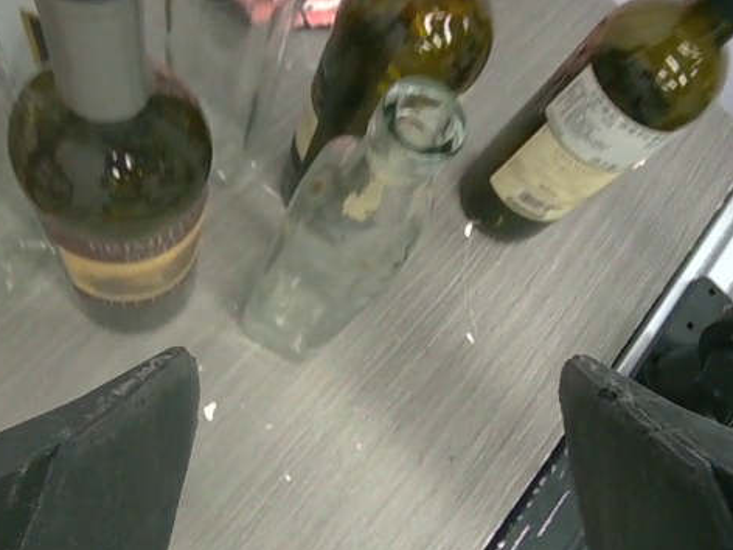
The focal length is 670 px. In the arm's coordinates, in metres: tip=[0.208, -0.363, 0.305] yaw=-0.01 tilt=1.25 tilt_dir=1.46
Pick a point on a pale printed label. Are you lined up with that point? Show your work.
Pale printed label: pixel (587, 145)
Spot straight below the gripper: (242, 476)
Gap right in the image ≈ 0.161 m
Gap up in the image ≈ 0.171 m
Image right, in the arm's axes = (cos(yaw), sin(yaw)) = (cos(-0.01), sin(-0.01)) = (1.000, -0.010)
Image up, in the arm's axes = (-sin(yaw), cos(yaw)) = (0.010, 1.000)
Move = gap right × image right + gap up × image up = 0.161 × (1.000, -0.010) + 0.171 × (0.010, 1.000) = (0.163, 0.169) m
Goal = tip + move = (0.208, -0.363) + (0.163, 0.169) = (0.371, -0.194) m
Distance to move = √(0.163² + 0.169²) = 0.235 m
Lined up (within 0.02 m)? 0.235 ≥ 0.02, so no
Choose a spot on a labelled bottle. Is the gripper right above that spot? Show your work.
Labelled bottle: pixel (413, 20)
Spot straight below the gripper: (242, 476)
Gap right in the image ≈ 0.036 m
Gap up in the image ≈ 0.171 m
Image right, in the arm's axes = (cos(yaw), sin(yaw)) = (cos(-0.01), sin(-0.01)) = (1.000, -0.010)
Image up, in the arm's axes = (-sin(yaw), cos(yaw)) = (0.010, 1.000)
Move = gap right × image right + gap up × image up = 0.036 × (1.000, -0.010) + 0.171 × (0.010, 1.000) = (0.038, 0.171) m
Goal = tip + move = (0.208, -0.363) + (0.038, 0.171) = (0.246, -0.192) m
Distance to move = √(0.038² + 0.171²) = 0.175 m
Lined up (within 0.02 m)? 0.175 ≥ 0.02, so no
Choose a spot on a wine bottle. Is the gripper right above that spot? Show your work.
Wine bottle: pixel (632, 89)
Spot straight below the gripper: (242, 476)
Gap right in the image ≈ 0.160 m
Gap up in the image ≈ 0.178 m
Image right, in the arm's axes = (cos(yaw), sin(yaw)) = (cos(-0.01), sin(-0.01)) = (1.000, -0.010)
Image up, in the arm's axes = (-sin(yaw), cos(yaw)) = (0.010, 1.000)
Move = gap right × image right + gap up × image up = 0.160 × (1.000, -0.010) + 0.178 × (0.010, 1.000) = (0.162, 0.176) m
Goal = tip + move = (0.208, -0.363) + (0.162, 0.176) = (0.370, -0.187) m
Distance to move = √(0.162² + 0.176²) = 0.239 m
Lined up (within 0.02 m)? 0.239 ≥ 0.02, so no
